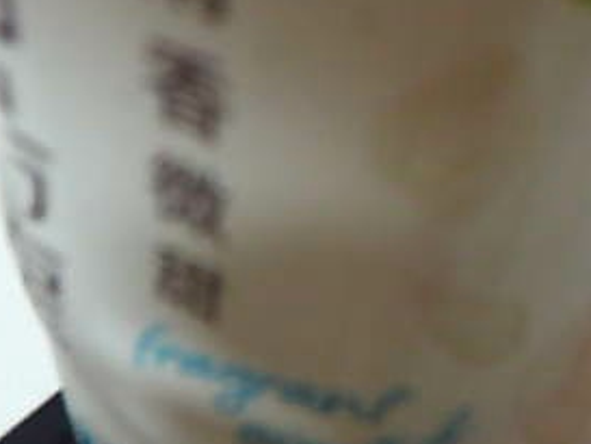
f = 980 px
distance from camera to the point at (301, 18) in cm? 4.0 centimeters
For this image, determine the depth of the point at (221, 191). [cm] 4.8 centimeters
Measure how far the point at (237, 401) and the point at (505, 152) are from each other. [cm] 2.5 centimeters
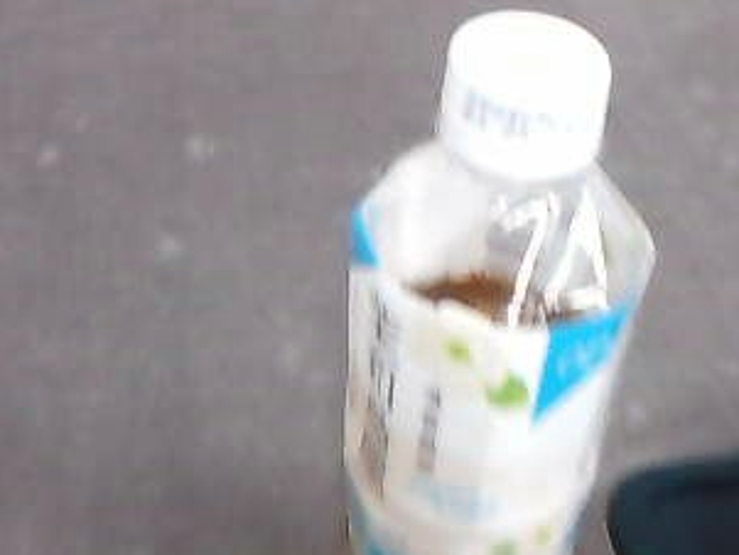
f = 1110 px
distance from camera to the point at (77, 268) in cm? 45.8 centimeters
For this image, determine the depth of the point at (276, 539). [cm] 36.7 centimeters
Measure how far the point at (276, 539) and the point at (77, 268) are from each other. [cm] 15.1 centimeters
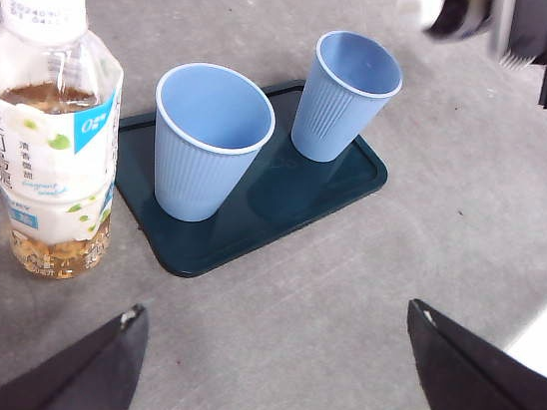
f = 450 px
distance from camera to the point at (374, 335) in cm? 37.8 centimeters
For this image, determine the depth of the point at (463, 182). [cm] 52.9 centimeters
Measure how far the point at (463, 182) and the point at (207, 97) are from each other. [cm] 33.4 centimeters
